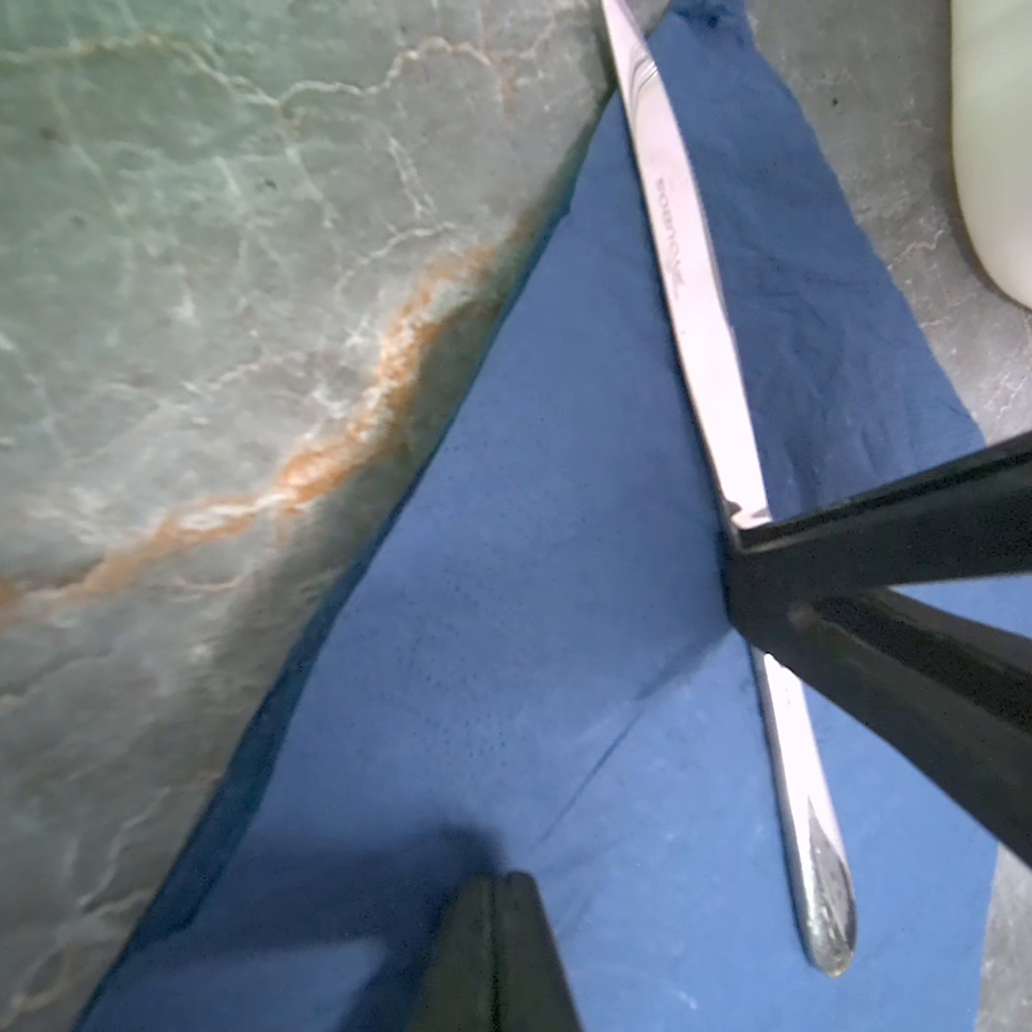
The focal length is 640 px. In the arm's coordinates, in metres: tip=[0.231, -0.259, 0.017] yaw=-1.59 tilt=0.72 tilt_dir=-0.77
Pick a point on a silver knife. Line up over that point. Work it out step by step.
Silver knife: at (672, 201)
Where the gripper would land: (464, 912)
Gap right in the image ~ 0.042 m
Gap up in the image ~ 0.113 m
Image right, in the arm's axes = (cos(yaw), sin(yaw)) = (cos(-1.59), sin(-1.59)) = (-0.019, -1.000)
Image up, in the arm's axes = (-sin(yaw), cos(yaw)) = (1.000, -0.019)
Move = gap right * image right + gap up * image up = 0.042 * (-0.019, -1.000) + 0.113 * (1.000, -0.019) = (0.112, -0.044) m
Target = tip + move = (0.231, -0.259) + (0.112, -0.044) = (0.343, -0.303) m
Length of the move = sqrt(0.112**2 + (-0.044)**2) = 0.120 m
Lined up to begin with (within 0.02 m)? 0.120 >= 0.02, so no
